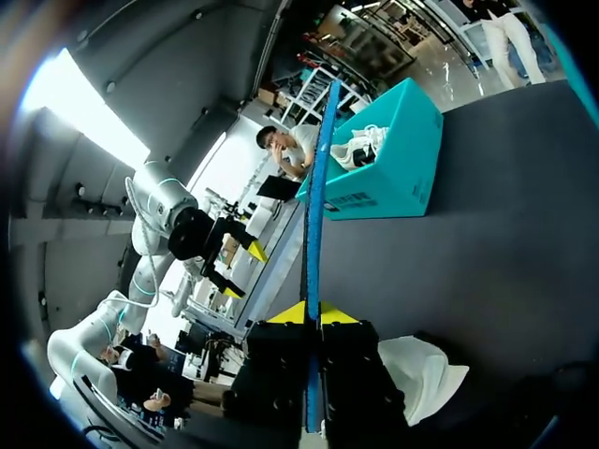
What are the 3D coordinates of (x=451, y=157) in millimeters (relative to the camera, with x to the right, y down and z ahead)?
(272, -144, 300)

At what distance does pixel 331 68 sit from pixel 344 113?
1.001m

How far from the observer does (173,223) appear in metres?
0.307

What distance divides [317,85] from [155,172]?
11.234 ft

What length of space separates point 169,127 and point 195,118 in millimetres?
828

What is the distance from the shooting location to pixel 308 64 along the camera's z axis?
2.269 meters

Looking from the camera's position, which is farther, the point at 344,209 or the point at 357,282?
the point at 344,209

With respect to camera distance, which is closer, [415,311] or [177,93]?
[415,311]

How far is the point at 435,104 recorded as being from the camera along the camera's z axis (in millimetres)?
1694

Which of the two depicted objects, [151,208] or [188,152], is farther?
[188,152]

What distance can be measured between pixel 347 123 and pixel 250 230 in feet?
4.987

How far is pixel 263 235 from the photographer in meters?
1.683

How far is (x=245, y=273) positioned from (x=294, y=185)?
80.5 centimetres

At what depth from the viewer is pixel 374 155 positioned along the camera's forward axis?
469 mm

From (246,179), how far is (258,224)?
2.949 metres

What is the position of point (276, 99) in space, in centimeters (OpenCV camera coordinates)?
(-89.6, -310.9, 387.3)

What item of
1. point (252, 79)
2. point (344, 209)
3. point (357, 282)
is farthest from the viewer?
point (252, 79)

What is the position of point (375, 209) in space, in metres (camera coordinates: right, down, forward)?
(0.127, -0.044, 0.390)

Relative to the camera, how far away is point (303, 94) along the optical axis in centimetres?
307.9

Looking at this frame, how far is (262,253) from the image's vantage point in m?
0.319

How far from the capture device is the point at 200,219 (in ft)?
1.028

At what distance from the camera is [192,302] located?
1.538 metres

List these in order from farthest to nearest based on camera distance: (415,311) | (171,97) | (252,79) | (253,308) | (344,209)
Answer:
1. (252,79)
2. (171,97)
3. (253,308)
4. (344,209)
5. (415,311)
